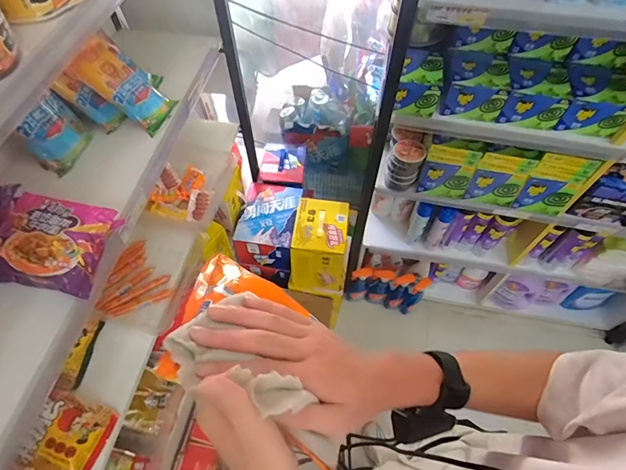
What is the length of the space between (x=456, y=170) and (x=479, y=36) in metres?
0.326

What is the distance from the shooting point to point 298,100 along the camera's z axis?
1.603 m

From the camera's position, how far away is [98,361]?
0.844 meters

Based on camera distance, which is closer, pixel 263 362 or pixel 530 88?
pixel 263 362

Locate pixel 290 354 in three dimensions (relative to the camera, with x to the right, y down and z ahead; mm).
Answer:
(-19, 101, 324)

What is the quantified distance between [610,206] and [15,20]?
132.3 cm

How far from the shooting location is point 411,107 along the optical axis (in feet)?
2.964

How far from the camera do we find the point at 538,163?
98.4 centimetres

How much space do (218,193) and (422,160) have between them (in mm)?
587

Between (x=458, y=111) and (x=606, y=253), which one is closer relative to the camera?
(x=458, y=111)

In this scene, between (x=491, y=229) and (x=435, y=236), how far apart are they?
196 mm

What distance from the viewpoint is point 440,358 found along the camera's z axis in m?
0.392

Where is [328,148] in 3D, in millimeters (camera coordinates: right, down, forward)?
(65, -368, 1631)

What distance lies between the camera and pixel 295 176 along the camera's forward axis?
1.483m

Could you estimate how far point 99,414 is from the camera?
2.592 ft

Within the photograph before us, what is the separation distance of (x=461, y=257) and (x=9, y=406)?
4.241 feet

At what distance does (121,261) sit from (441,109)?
875mm

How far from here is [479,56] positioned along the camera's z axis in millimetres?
903

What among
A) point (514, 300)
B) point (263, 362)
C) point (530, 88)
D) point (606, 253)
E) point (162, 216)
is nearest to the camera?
point (263, 362)

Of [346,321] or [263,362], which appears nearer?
[263,362]

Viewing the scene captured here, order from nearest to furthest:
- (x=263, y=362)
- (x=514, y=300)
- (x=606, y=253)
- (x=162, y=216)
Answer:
(x=263, y=362)
(x=162, y=216)
(x=606, y=253)
(x=514, y=300)

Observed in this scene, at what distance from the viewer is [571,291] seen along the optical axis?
1.547 m

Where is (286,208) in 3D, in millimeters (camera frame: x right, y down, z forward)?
(-98, -96, 1406)
